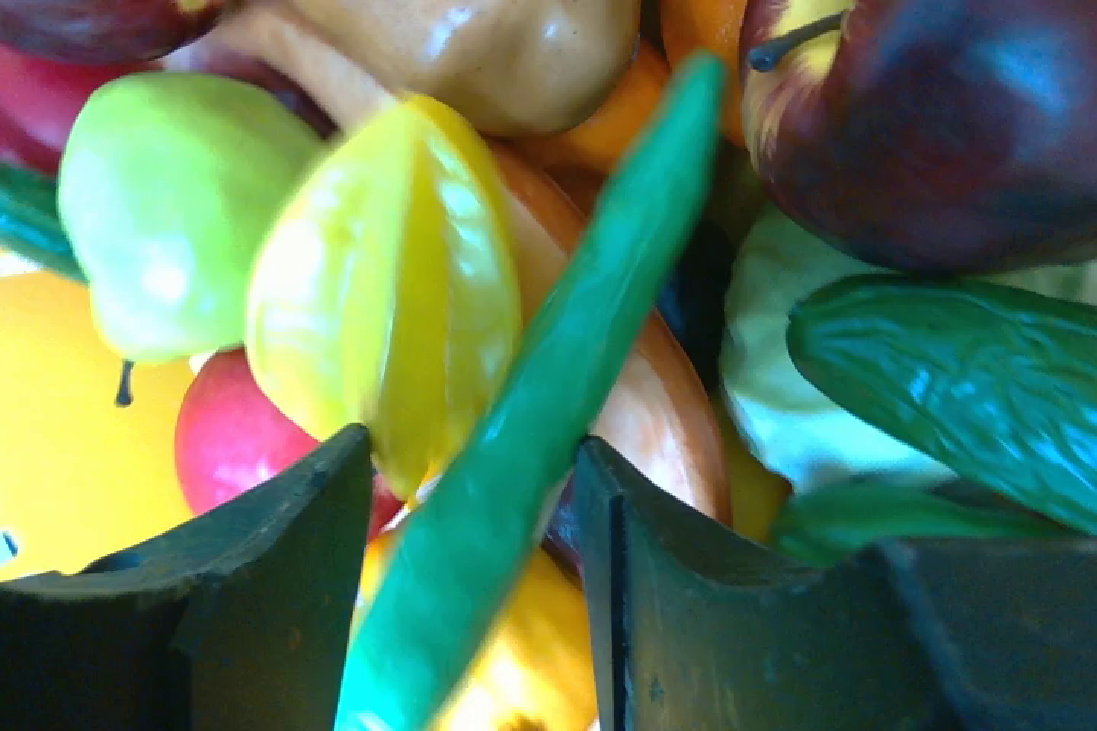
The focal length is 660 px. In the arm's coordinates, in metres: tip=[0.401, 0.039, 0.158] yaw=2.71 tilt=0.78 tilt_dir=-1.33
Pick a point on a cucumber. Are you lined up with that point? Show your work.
Cucumber: at (997, 372)
Going straight down, the gripper lands at: (473, 440)
Offset right in the image ≈ 0.094 m
Offset up in the image ≈ 0.028 m
Image right, in the arm's axes = (cos(yaw), sin(yaw)) = (cos(2.71), sin(2.71)) = (-0.908, 0.418)
Image up, in the arm's axes = (-sin(yaw), cos(yaw)) = (-0.418, -0.908)
Move = offset right × image right + offset up × image up = 0.094 × (-0.908, 0.418) + 0.028 × (-0.418, -0.908) = (-0.097, 0.014) m
Goal = tip + move = (0.401, 0.039) + (-0.097, 0.014) = (0.304, 0.053) m
Distance to move = √((-0.097)² + 0.014²) = 0.098 m
Lined up (within 0.02 m)? 0.098 ≥ 0.02, so no
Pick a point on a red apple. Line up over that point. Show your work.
Red apple: at (948, 122)
Going straight down, the gripper lands at: (473, 440)
Offset right in the image ≈ 0.081 m
Offset up in the image ≈ 0.066 m
Image right, in the arm's axes = (cos(yaw), sin(yaw)) = (cos(2.71), sin(2.71)) = (-0.908, 0.418)
Image up, in the arm's axes = (-sin(yaw), cos(yaw)) = (-0.418, -0.908)
Move = offset right × image right + offset up × image up = 0.081 × (-0.908, 0.418) + 0.066 × (-0.418, -0.908) = (-0.101, -0.026) m
Goal = tip + move = (0.401, 0.039) + (-0.101, -0.026) = (0.300, 0.013) m
Distance to move = √((-0.101)² + (-0.026)²) = 0.104 m
Lined up to begin with (within 0.02 m)? 0.104 ≥ 0.02, so no
